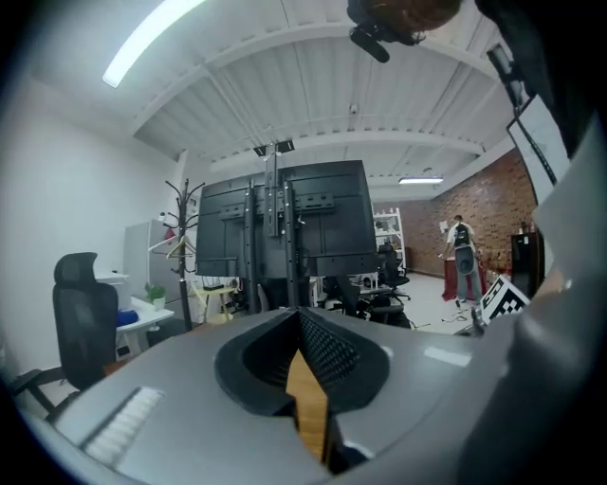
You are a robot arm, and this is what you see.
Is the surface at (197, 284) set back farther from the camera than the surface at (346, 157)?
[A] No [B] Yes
A
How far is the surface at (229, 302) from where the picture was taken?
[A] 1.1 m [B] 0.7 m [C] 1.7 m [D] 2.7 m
D
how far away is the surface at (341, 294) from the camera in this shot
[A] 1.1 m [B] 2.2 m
A
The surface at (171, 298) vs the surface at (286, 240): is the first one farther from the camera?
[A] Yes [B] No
A
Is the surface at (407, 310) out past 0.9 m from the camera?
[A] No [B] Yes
B
